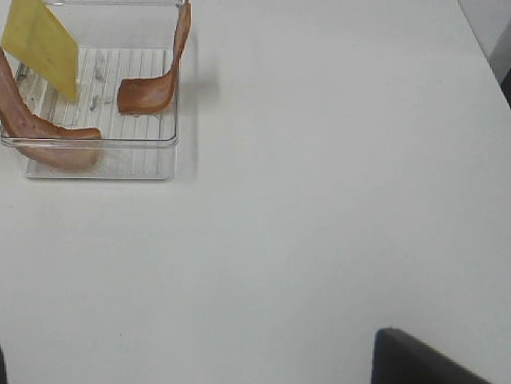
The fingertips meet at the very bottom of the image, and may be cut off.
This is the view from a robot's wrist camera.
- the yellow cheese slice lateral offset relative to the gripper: 0.115 m left
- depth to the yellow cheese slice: 0.454 m
